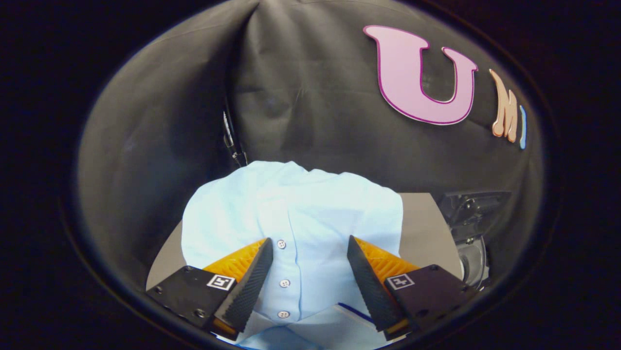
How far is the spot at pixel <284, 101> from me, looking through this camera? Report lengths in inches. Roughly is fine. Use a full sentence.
The spot at pixel <284, 101> has a depth from the camera of 13 in.
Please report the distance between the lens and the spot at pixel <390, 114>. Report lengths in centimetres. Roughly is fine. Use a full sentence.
The camera sees the spot at pixel <390, 114> at a depth of 32 cm.
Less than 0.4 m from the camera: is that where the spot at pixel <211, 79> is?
yes
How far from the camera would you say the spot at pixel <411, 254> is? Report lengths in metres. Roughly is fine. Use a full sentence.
The z-distance from the camera to the spot at pixel <411, 254> is 0.13 m.
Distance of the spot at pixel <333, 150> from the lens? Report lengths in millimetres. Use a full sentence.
The spot at pixel <333, 150> appears at a camera distance of 416 mm.
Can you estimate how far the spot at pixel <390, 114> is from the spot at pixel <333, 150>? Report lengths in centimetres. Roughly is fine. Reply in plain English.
Straight-line distance, the spot at pixel <333, 150> to the spot at pixel <390, 114>: 18 cm.
